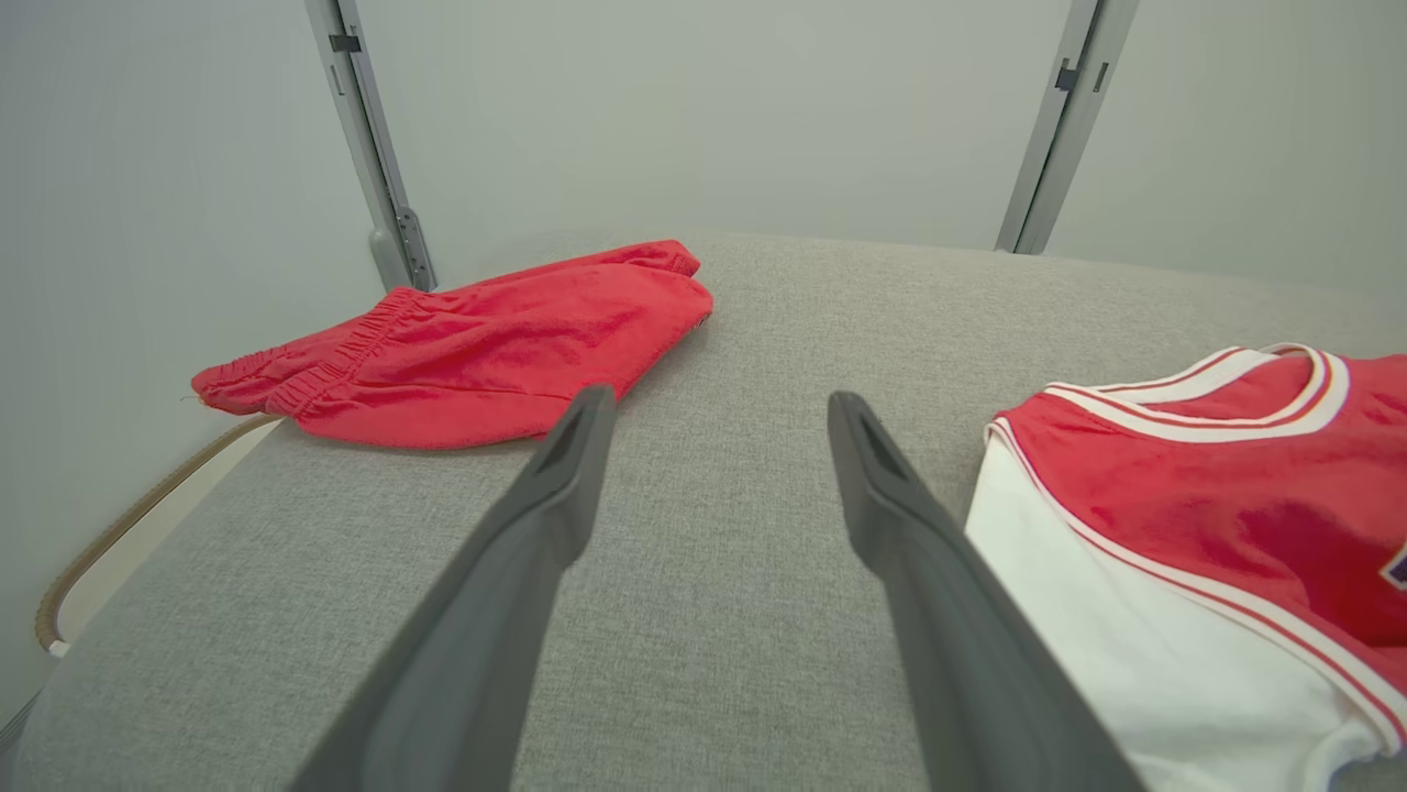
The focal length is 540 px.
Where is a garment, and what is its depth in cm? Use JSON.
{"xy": [456, 370], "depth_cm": 27.9}
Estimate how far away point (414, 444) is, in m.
0.25
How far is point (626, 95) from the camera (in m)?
0.76
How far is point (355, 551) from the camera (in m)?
0.22
